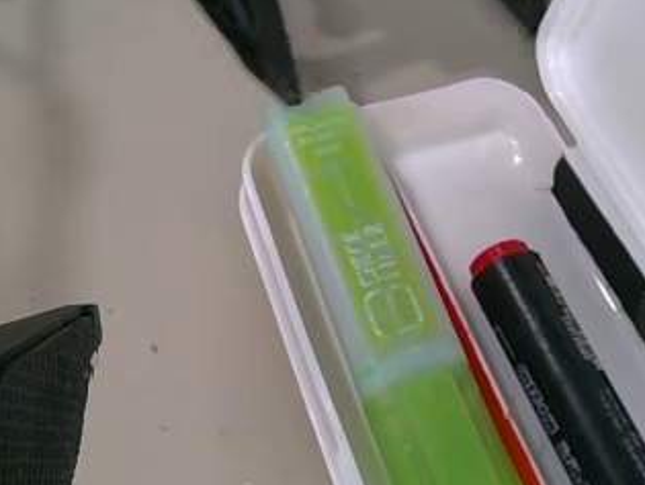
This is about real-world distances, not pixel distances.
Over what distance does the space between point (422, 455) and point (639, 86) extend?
11.6 centimetres

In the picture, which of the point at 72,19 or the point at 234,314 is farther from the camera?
the point at 72,19

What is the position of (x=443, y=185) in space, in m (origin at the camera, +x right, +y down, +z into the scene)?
(0.037, -0.018, 0.249)

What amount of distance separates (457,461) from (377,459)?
0.065 feet

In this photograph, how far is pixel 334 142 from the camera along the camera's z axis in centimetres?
23.1

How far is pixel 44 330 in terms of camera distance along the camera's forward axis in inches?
3.43

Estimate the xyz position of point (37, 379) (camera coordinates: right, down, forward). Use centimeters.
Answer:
(-2.9, 1.4, 8.2)

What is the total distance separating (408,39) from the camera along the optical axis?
0.281 meters

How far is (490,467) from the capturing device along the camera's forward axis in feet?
0.630

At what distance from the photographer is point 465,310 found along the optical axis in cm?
22.6

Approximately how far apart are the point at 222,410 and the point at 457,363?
0.062m

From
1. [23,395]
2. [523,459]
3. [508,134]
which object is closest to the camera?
[23,395]

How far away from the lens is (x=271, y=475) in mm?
202

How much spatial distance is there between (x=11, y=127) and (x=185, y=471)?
0.134 meters

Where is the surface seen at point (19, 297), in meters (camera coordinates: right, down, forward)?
(-0.087, 0.016, 0.231)

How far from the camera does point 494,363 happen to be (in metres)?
0.220

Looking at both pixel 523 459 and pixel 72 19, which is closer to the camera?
pixel 523 459

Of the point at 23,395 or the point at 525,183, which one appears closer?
the point at 23,395

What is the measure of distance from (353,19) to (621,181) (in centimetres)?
10.9

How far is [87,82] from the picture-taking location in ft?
0.901

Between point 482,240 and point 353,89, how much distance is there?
71 millimetres

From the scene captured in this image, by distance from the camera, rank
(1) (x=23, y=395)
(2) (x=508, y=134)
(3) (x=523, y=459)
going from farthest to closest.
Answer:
1. (2) (x=508, y=134)
2. (3) (x=523, y=459)
3. (1) (x=23, y=395)

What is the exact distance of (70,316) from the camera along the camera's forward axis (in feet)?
0.310
